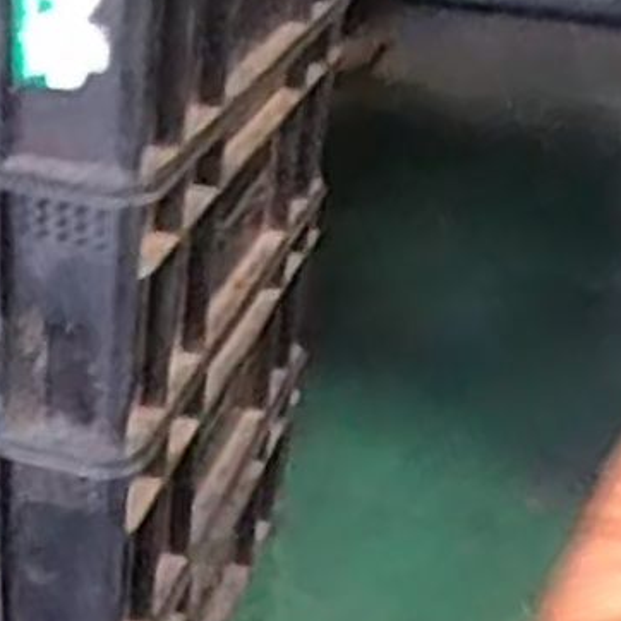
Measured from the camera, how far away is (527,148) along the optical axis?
64.62 inches

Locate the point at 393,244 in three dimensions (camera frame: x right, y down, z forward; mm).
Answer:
(96, -77, 1591)

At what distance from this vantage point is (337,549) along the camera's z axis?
0.814 meters

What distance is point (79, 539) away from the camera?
1.707ft

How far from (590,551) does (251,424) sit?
0.417 metres

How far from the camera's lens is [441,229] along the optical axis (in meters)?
1.613

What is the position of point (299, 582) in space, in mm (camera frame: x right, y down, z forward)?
(-7, 159, 781)

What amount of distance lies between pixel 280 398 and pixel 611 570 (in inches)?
18.67

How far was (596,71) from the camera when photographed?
1906 mm

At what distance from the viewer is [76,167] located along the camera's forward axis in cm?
45.0

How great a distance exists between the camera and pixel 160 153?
0.472 m

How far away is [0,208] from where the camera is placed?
452mm

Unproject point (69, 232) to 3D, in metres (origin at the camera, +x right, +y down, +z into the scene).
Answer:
(-0.083, -0.027, 0.457)

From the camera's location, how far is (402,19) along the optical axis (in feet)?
6.141
